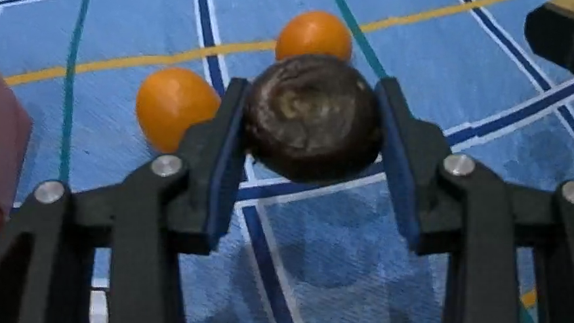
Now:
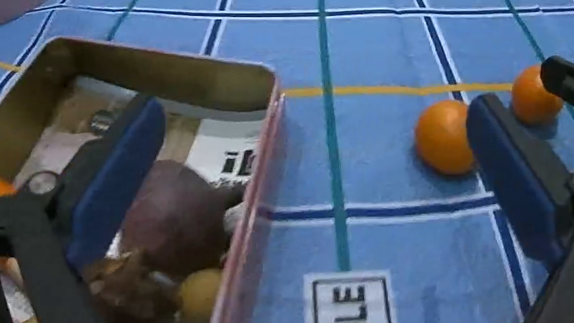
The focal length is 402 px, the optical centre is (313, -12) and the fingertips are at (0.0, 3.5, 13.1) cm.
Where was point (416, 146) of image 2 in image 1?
[140, 125]
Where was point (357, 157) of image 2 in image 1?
[88, 140]
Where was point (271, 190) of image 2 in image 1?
[3, 183]
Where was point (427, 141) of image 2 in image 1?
[143, 118]
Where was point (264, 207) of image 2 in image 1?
out of view
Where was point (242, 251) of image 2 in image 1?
out of view
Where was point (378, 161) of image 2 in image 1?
[109, 145]
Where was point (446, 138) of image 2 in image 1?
[161, 113]
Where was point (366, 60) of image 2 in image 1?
[118, 30]
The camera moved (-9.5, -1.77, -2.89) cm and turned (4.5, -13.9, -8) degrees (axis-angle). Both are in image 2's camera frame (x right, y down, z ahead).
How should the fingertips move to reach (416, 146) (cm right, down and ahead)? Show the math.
Match in image 1: (140, 125)
Lens distortion: too large to triangulate
Depth by eye: about 18.9 cm
Right of the camera: about 5.2 cm
Down from the camera: about 8.0 cm
Offset = (right, down, depth) - fingertips = (5.2, 8.0, 18.9) - (0.0, 3.5, 13.1) = (5.2, 4.5, 5.8) cm
Between the fingers? no
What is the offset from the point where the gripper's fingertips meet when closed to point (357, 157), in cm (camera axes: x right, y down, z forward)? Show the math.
Match in image 1: (88, 140)
Lens distortion: too large to triangulate
Depth by eye: about 19.5 cm
Right of the camera: about 2.3 cm
Down from the camera: about 8.8 cm
Offset = (right, down, depth) - fingertips = (2.3, 8.8, 19.5) - (0.0, 3.5, 13.1) = (2.3, 5.3, 6.4) cm
Between the fingers? no
